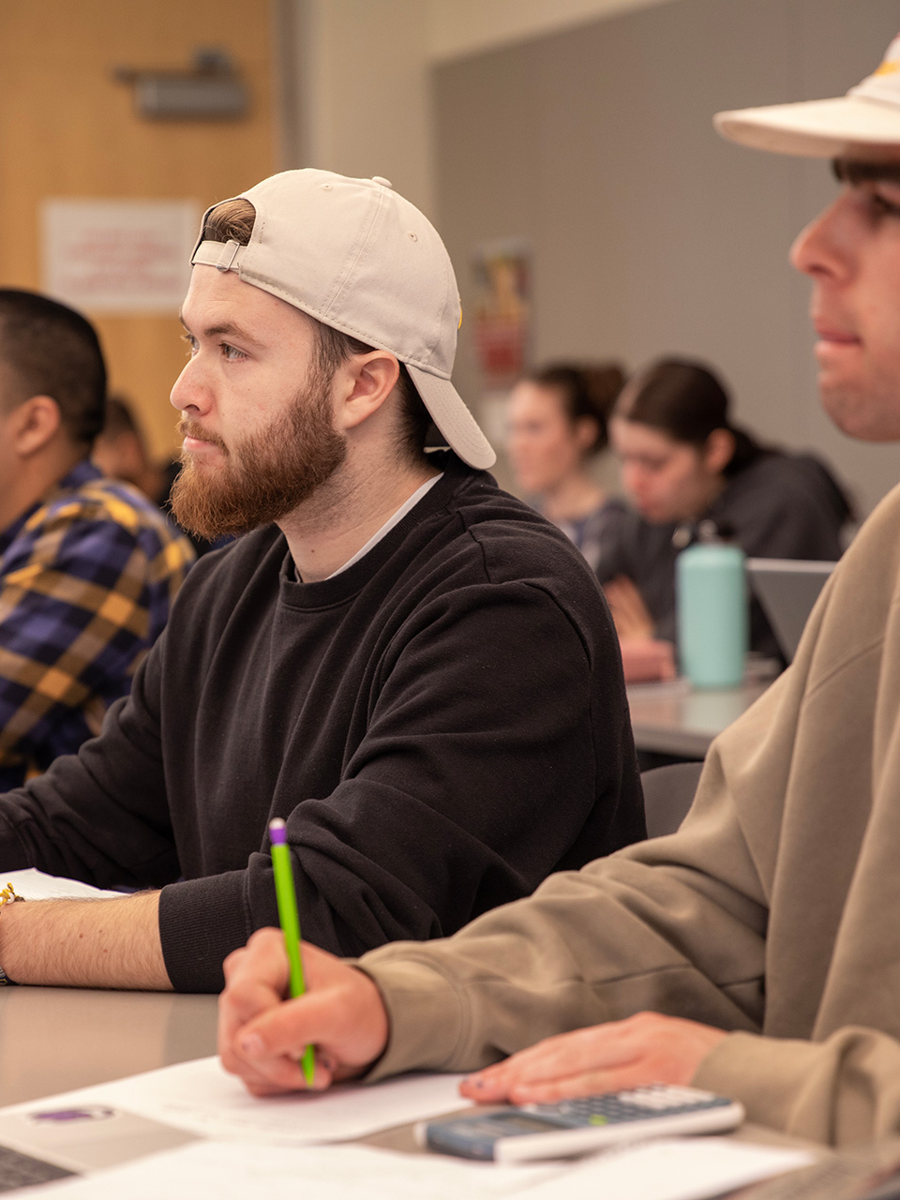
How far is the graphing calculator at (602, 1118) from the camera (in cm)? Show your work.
Endpoints: (428, 1146), (736, 1103)
Physical size ≈ 15.5 cm
Size in pixels = sqrt((736 - 428)^2 + (1146 - 1103)^2) = 311 px
Focal length ≈ 1830 px
Distance from the camera = focal length * physical size / size in pixels = 1830 * 15.5 / 311 = 91.2 cm
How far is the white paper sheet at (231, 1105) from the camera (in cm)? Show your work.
Endpoints: (0, 1113), (467, 1102)
Physical size ≈ 25.7 cm
Size in pixels = sqrt((467 - 0)^2 + (1113 - 1102)^2) = 467 px
Distance from the camera = focal length * physical size / size in pixels = 1830 * 25.7 / 467 = 100.7 cm
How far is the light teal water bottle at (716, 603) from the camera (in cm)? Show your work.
Endpoints: (712, 520), (711, 689)
Physical size ≈ 29.9 cm
Size in pixels = sqrt((712 - 711)^2 + (689 - 520)^2) = 169 px
Distance from the camera = focal length * physical size / size in pixels = 1830 * 29.9 / 169 = 323.8 cm
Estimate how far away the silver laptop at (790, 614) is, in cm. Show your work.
Endpoints: (787, 559), (787, 662)
Physical size ≈ 15.8 cm
Size in pixels = 662 - 559 = 103 px
Distance from the camera = focal length * physical size / size in pixels = 1830 * 15.8 / 103 = 280.7 cm
